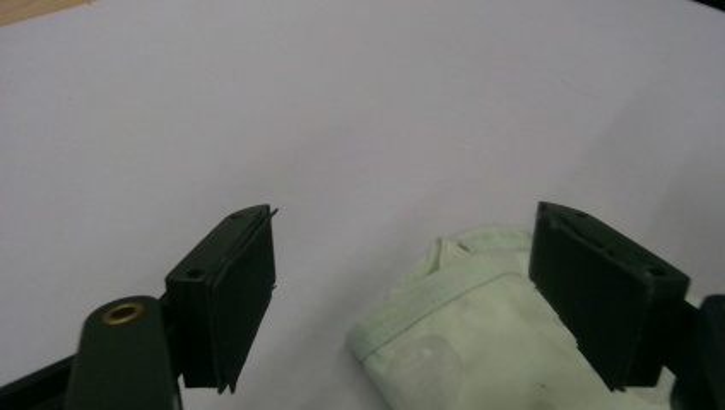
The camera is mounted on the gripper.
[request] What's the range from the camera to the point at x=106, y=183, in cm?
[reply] approximately 17 centimeters
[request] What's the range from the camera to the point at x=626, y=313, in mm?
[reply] approximately 69 millimeters
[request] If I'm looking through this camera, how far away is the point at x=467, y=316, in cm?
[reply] approximately 13 centimeters
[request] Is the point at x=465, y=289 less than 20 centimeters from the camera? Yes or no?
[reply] yes
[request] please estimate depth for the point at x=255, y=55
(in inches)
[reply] approximately 10 inches
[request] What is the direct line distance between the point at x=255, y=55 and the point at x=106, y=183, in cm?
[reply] approximately 12 centimeters
